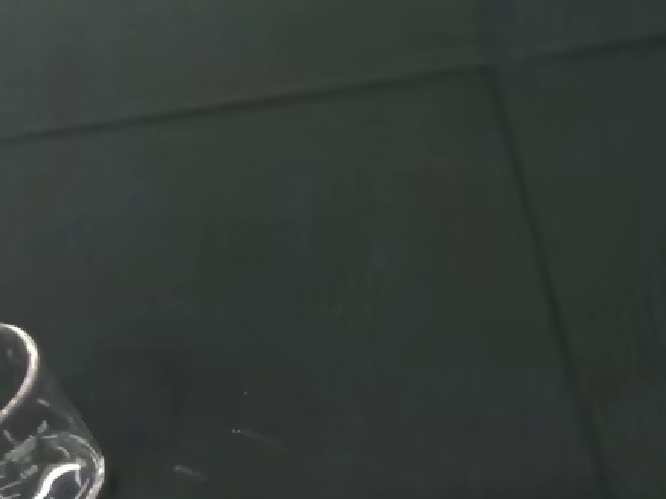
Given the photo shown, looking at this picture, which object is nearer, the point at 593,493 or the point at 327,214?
the point at 593,493

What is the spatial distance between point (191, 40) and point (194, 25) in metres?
0.02

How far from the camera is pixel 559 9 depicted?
2.357ft

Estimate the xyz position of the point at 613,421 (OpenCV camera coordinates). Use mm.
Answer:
(141, 87, 463)

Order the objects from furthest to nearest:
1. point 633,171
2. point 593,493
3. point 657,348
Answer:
point 633,171 → point 657,348 → point 593,493

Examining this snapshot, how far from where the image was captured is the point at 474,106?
65.7 centimetres

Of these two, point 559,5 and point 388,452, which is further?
point 559,5

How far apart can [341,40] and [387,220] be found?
21.3 cm

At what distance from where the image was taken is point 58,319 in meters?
0.59

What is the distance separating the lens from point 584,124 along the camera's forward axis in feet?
2.04

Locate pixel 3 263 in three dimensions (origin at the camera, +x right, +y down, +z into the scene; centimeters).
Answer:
(-21.5, 0.9, 63.2)

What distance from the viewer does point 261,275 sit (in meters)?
0.58

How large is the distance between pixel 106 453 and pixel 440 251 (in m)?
0.22

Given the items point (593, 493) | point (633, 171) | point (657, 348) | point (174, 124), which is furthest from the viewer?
point (174, 124)

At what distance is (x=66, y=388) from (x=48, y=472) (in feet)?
0.29

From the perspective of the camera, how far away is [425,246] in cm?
57.1

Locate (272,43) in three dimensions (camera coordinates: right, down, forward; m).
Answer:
(-0.048, -0.167, 0.758)

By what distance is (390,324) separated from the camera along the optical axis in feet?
1.75

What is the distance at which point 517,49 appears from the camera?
2.276 ft

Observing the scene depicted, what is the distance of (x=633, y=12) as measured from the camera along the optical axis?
2.290 ft

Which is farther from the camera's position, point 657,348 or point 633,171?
point 633,171

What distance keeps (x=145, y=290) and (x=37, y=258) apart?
3.51 inches

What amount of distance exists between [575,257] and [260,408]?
202 mm
